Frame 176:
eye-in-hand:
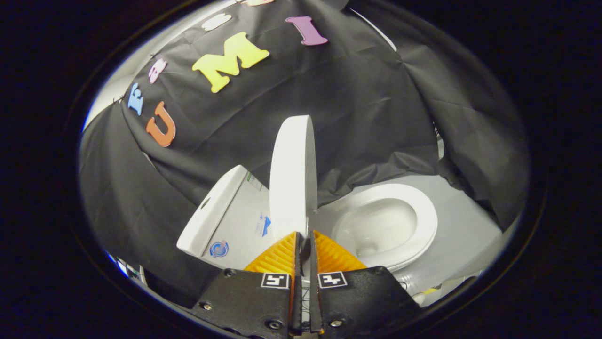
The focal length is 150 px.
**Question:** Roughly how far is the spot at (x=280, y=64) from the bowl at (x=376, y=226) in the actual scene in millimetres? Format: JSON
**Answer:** {"value_mm": 1080}

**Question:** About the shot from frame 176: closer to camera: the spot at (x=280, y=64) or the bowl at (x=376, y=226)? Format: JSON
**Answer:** {"value": "bowl at (x=376, y=226)"}

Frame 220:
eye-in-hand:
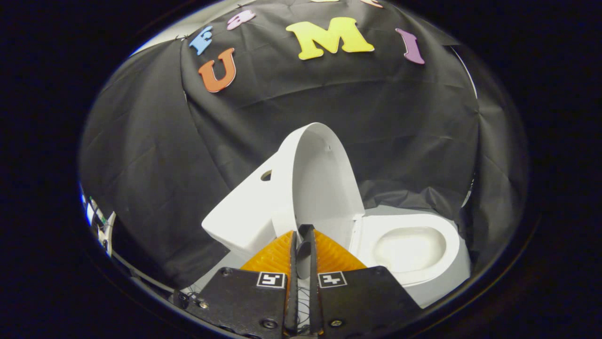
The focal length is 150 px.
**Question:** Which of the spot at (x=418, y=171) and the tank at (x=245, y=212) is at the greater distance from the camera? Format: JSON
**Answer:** {"value": "spot at (x=418, y=171)"}

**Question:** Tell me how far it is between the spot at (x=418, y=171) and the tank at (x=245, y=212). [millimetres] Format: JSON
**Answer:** {"value_mm": 1170}

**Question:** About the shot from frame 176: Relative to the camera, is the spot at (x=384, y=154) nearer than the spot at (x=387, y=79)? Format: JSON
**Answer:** {"value": false}

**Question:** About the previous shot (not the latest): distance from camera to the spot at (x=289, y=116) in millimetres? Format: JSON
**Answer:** {"value_mm": 878}

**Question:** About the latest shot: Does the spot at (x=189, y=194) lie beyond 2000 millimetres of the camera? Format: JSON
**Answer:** {"value": false}

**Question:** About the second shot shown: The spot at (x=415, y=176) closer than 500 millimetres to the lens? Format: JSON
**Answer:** {"value": false}

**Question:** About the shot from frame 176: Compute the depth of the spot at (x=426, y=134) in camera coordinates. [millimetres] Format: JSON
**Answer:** {"value_mm": 775}

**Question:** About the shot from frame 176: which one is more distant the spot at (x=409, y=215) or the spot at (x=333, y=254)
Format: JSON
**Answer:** {"value": "spot at (x=409, y=215)"}

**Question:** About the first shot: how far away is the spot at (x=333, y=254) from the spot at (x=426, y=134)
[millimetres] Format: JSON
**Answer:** {"value_mm": 1135}

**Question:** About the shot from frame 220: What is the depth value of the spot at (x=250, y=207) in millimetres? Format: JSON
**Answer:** {"value_mm": 224}

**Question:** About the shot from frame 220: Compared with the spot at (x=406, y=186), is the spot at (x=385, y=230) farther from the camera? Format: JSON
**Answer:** {"value": false}

